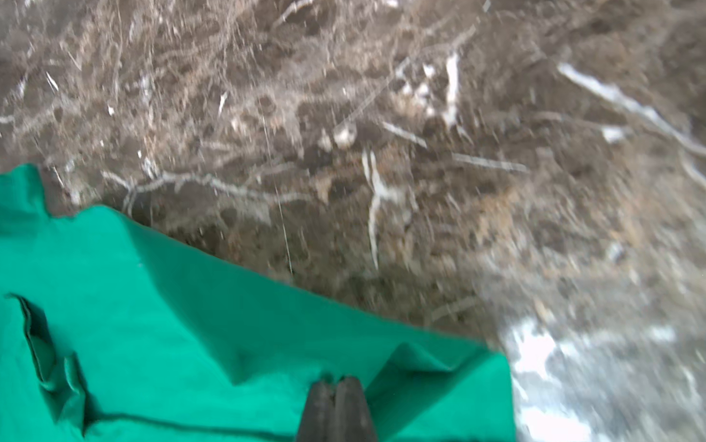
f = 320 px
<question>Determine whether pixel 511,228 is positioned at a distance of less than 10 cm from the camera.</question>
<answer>no</answer>
